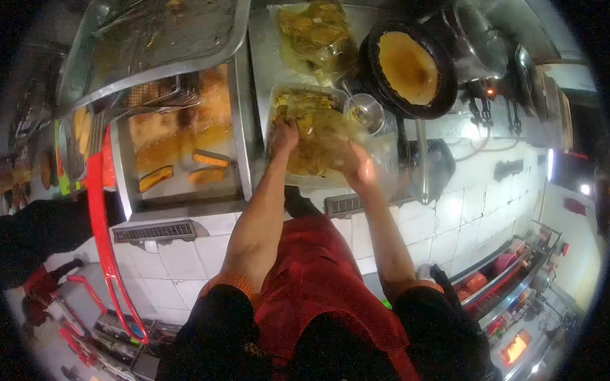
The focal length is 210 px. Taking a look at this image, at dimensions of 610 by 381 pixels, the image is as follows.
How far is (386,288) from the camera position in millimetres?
391

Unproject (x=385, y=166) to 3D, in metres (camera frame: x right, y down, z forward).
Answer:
(0.177, -0.053, 0.426)

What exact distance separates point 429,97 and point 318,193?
963 mm

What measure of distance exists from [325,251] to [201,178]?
365 millimetres

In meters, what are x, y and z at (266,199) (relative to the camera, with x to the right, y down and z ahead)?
(-0.071, 0.017, 0.372)

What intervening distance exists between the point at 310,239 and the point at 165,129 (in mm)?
520

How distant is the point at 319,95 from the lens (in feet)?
1.94

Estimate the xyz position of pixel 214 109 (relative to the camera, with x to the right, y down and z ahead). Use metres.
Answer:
(-0.226, -0.204, 0.450)

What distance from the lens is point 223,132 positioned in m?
0.47

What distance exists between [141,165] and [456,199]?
225.2 centimetres

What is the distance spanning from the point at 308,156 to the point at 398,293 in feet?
1.40

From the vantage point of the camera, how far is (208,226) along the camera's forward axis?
1323 mm

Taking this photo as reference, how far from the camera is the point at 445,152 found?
2.937 feet

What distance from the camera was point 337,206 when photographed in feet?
4.69

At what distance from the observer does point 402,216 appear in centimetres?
151.4

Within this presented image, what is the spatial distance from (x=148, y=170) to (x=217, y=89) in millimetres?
304

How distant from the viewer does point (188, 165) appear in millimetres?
443

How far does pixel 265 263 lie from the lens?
30.5 centimetres
